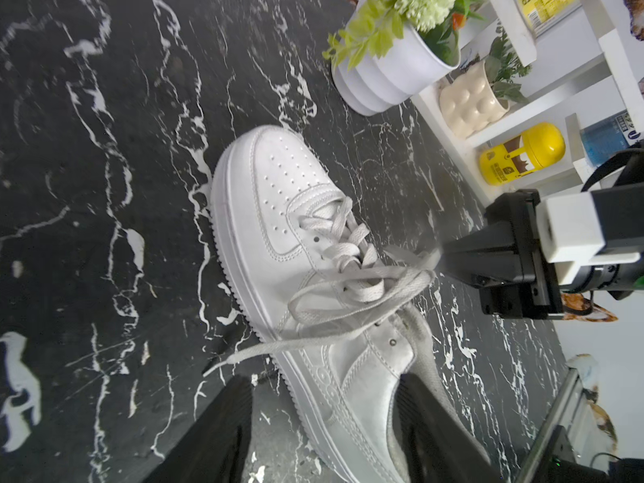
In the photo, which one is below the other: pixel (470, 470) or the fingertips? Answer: Pixel (470, 470)
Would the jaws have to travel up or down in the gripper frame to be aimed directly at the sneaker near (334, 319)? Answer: Down
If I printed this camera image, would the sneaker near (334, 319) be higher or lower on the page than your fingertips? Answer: Higher
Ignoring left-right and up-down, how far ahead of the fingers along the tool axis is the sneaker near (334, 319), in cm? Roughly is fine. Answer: Approx. 7 centimetres
